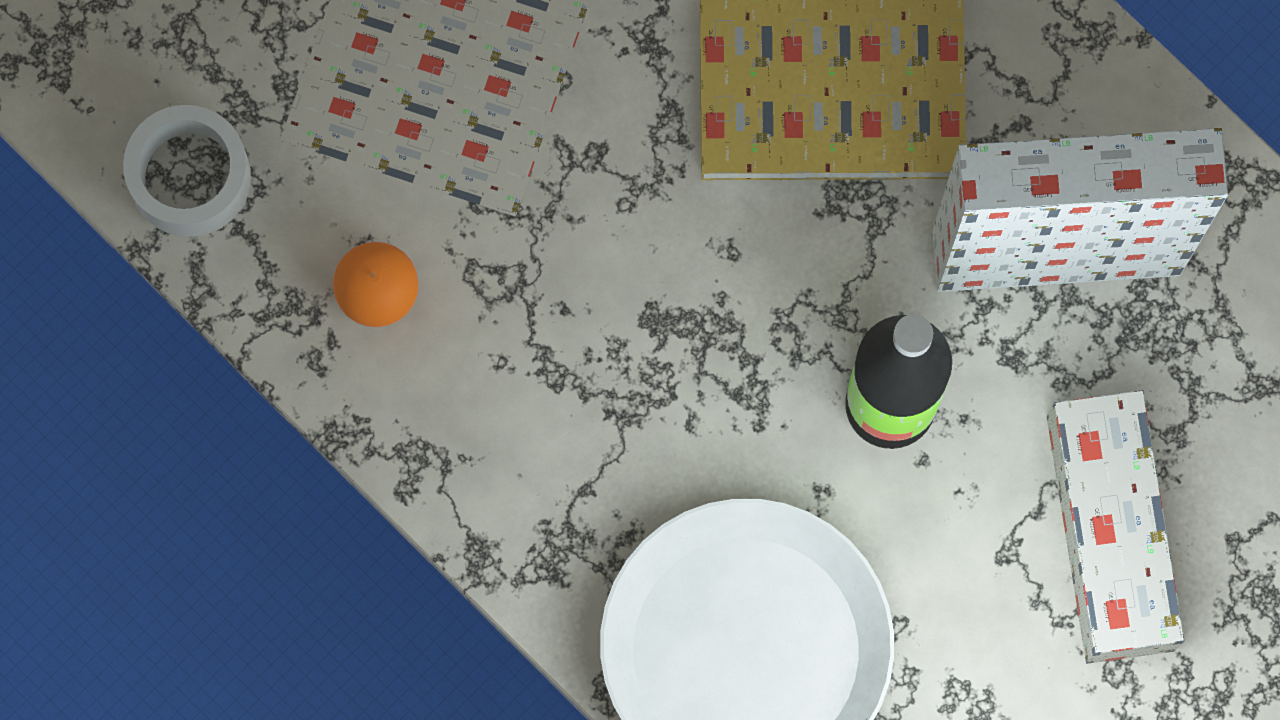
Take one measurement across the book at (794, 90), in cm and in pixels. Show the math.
Physical size: about 22.1 cm
Edge pixels: (701, 90), (964, 90)
Apparent size = 964 - 701 = 263 px
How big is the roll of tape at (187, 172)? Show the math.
Physical size: about 11.0 cm
Edge pixels: (161, 110), (213, 231)
Apparent size = sqrt((213 - 161)^2 + (231 - 110)^2) = 132 px
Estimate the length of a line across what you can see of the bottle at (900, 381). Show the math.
Physical size: about 7.3 cm
Edge pixels: (854, 364), (941, 397)
Apparent size = sqrt((941 - 854)^2 + (397 - 364)^2) = 93 px
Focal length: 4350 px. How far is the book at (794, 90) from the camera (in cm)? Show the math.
Depth = focal length * physical size / apparent size = 4350 * 22.1 / 263 = 365.5 cm
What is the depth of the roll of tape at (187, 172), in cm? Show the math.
Depth = focal length * physical size / apparent size = 4350 * 11.0 / 132 = 362.5 cm
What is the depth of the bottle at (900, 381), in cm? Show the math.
Depth = focal length * physical size / apparent size = 4350 * 7.3 / 93 = 341.5 cm
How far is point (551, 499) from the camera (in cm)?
361.2
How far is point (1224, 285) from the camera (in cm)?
364.7
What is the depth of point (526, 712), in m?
4.284
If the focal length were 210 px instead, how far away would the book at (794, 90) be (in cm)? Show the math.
Depth = focal length * physical size / apparent size = 210 * 22.1 / 263 = 17.6 cm
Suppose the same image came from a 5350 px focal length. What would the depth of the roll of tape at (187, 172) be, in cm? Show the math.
Depth = focal length * physical size / apparent size = 5350 * 11.0 / 132 = 445.8 cm
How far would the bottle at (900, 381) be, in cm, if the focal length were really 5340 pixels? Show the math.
Depth = focal length * physical size / apparent size = 5340 * 7.3 / 93 = 419.2 cm
